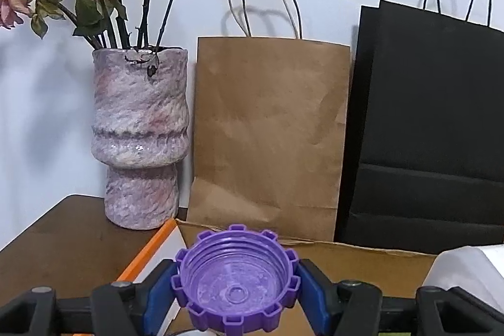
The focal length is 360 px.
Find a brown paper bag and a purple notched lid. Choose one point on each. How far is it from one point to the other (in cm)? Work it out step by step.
Brown paper bag: at (268, 140), depth ≈ 46.8 cm
Purple notched lid: at (234, 283), depth ≈ 14.8 cm
Offset across the image ≈ 10.1 cm
Depth offset = 46.8 − 14.8 = 32.0 cm
Distance = √(offset across the image² + depth offset²) = √(10.1² + 32.0²) = 33.6 cm
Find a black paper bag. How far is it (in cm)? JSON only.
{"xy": [439, 140], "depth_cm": 40.0}
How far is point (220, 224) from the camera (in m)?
0.499
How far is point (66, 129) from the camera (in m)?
0.570
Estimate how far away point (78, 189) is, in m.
0.606
